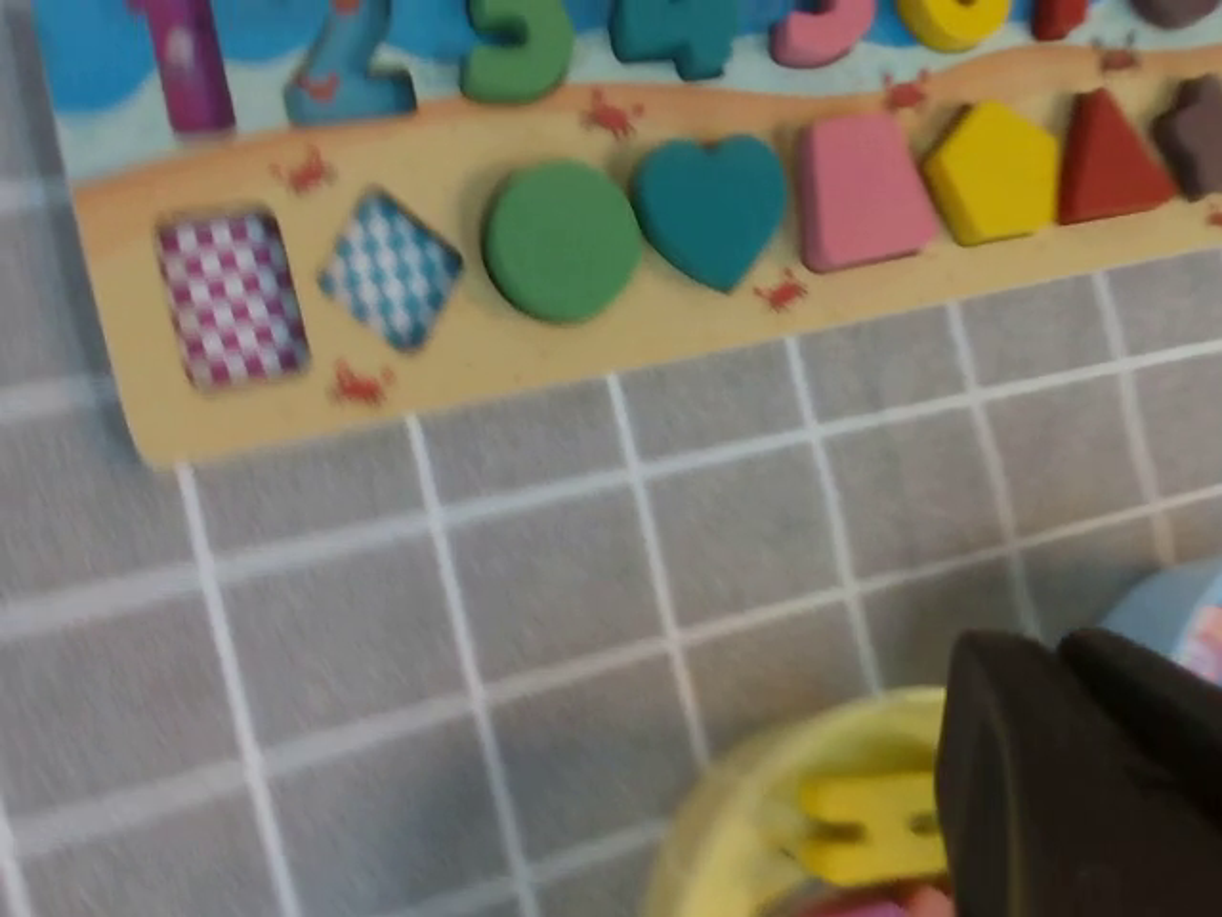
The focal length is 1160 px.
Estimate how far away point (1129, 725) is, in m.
0.094
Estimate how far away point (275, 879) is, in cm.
24.4
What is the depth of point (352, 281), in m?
0.254
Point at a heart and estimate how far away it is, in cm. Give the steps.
Position in the image: (711, 209)
Opposite edges: (648, 152), (770, 241)
Apparent size = √((770 - 648)² + (241 - 152)²) = 151 px
Physical size ≈ 3.5 cm
Depth = focal length · physical size / apparent size = 1160 · 3.5 / 151 = 26.9 cm
